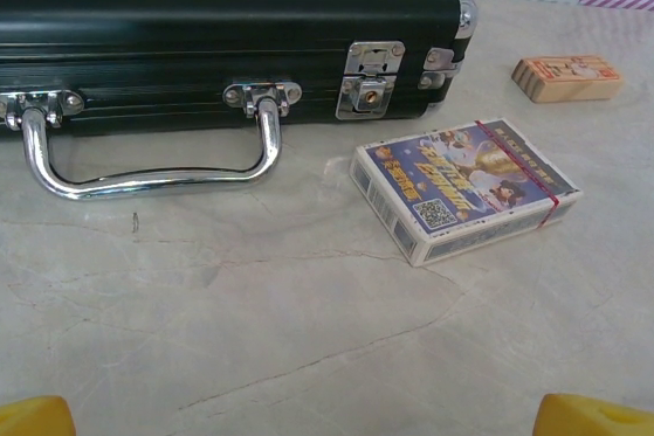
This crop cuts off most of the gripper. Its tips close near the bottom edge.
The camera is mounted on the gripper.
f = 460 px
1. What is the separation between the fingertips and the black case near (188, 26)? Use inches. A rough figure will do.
6
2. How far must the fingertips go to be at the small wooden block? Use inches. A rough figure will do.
11
